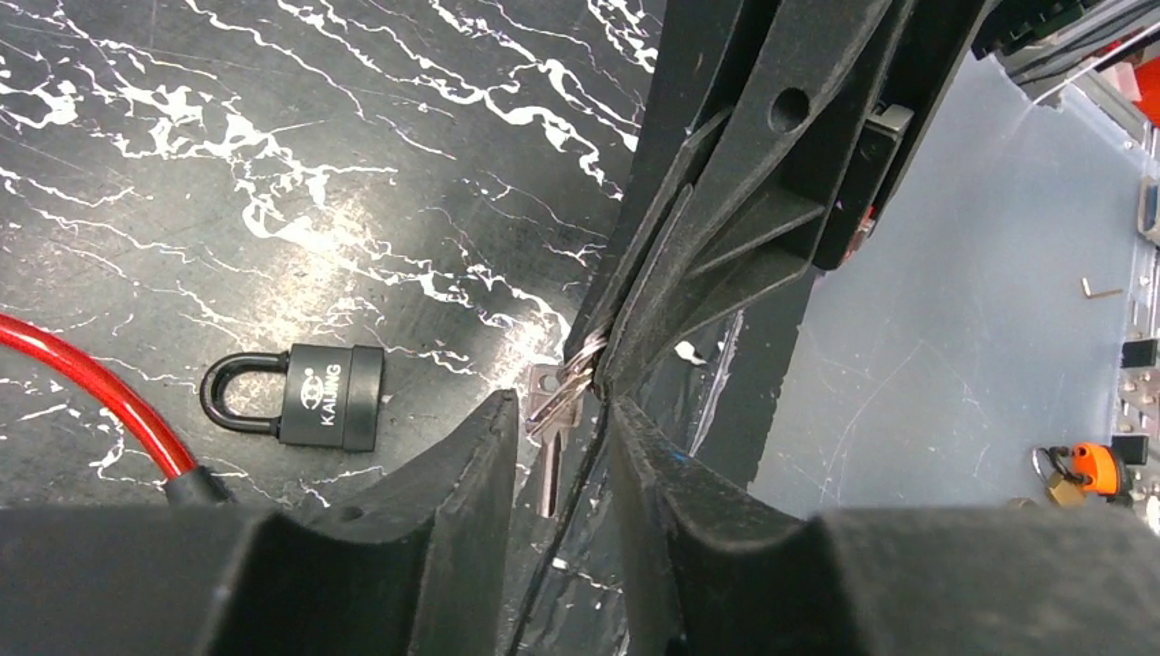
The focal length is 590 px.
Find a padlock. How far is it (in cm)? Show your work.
Location: (331, 395)
Opposite edges: (202, 382), (379, 401)
Size in pixels = sqrt((379 - 202)^2 + (401 - 382)^2) = 178 px
Physical size: about 8.8 cm
Distance from the camera = focal length * physical size / size in pixels = 590 * 8.8 / 178 = 29.2 cm
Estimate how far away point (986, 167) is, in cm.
58.4
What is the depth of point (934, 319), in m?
0.520
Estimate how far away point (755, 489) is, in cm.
42.0
